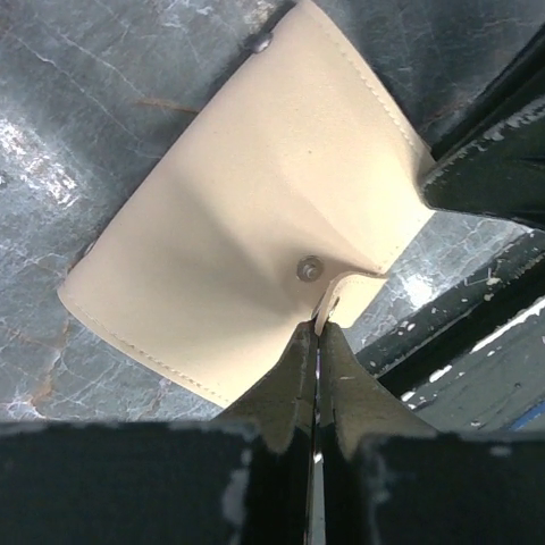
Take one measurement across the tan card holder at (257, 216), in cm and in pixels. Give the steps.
Physical span ~ 11.1 cm
Edges: (142, 364), (383, 88)
Span in pixels = sqrt((383 - 142)**2 + (364 - 88)**2) = 366 px
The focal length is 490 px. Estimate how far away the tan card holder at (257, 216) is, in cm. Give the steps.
Distance = focal length * physical span / span in pixels = 490 * 11.1 / 366 = 14.9 cm
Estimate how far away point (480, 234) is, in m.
0.189
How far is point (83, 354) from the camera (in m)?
0.161
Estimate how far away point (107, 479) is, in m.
0.031
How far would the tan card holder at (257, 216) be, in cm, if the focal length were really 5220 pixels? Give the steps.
Distance = focal length * physical span / span in pixels = 5220 * 11.1 / 366 = 158.3 cm
